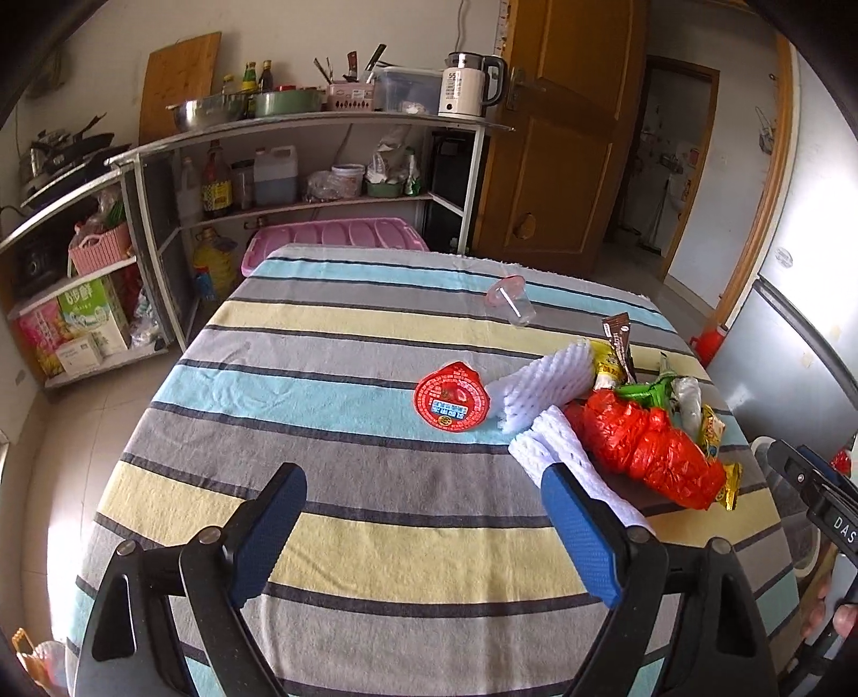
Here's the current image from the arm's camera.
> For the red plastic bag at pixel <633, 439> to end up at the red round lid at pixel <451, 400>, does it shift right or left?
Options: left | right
left
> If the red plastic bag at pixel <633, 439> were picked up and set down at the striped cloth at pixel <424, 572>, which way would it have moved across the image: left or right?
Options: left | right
left
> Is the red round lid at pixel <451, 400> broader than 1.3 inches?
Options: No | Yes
Yes
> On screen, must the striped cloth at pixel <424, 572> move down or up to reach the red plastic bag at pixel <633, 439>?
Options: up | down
up
